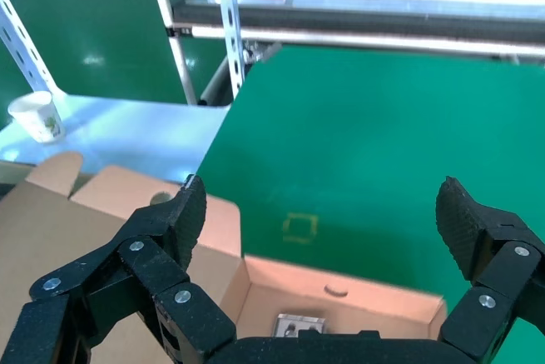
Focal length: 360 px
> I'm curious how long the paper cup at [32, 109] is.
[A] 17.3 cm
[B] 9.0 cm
B
